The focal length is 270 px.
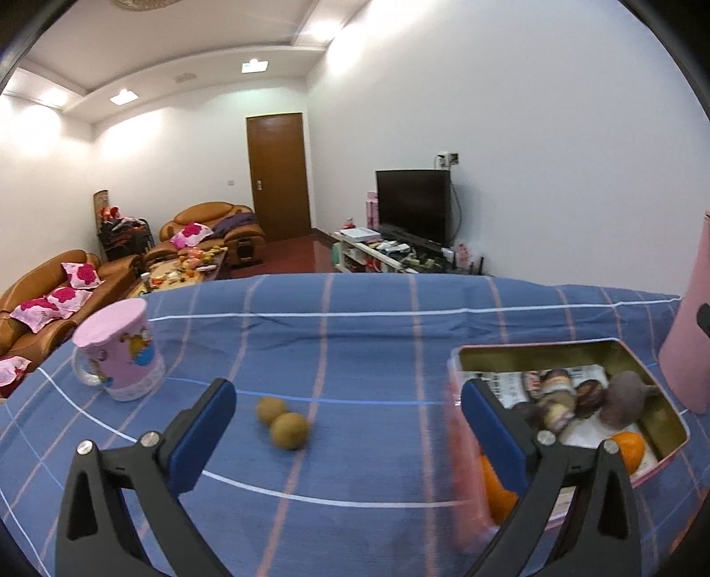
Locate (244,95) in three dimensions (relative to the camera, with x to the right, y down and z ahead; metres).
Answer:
(-1.591, -3.237, 3.080)

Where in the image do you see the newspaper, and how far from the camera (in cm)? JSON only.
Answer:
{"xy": [510, 381], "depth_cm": 20.6}

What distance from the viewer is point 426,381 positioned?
0.756 ft

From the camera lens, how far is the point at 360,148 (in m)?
2.378

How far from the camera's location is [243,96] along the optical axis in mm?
3080

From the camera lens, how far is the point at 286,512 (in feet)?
0.428

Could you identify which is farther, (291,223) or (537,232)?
(291,223)

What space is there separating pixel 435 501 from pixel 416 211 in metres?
1.688

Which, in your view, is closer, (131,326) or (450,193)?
(131,326)

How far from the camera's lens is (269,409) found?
0.625 ft

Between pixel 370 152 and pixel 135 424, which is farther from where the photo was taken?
pixel 370 152

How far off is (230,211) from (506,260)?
344.9cm

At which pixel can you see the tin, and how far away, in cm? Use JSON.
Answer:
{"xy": [533, 353], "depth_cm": 19.6}

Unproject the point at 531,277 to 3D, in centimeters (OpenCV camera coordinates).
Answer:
(89.2, -12.7, 109.0)

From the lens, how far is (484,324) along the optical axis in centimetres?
24.3

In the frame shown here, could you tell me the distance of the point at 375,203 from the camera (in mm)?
2158

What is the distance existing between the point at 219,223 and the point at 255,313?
3408 millimetres

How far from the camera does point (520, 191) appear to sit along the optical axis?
102.1cm

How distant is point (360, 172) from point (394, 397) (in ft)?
8.770
